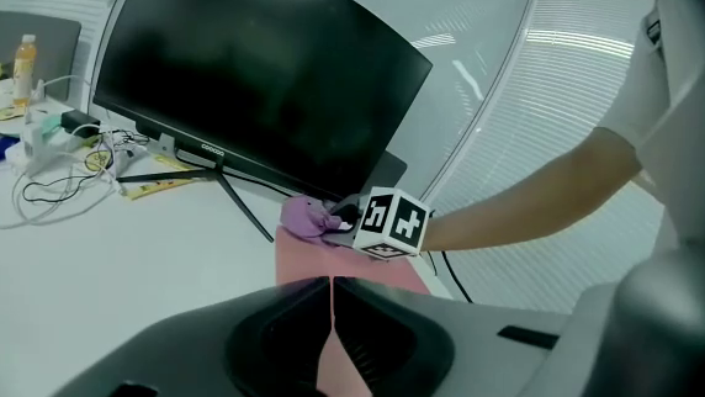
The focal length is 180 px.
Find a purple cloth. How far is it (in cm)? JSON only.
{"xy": [306, 217], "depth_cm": 33.1}
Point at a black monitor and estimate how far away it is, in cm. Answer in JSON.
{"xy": [232, 53], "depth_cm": 24.3}
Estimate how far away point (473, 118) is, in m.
0.65
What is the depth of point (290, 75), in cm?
28.2
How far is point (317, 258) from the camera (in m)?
0.38
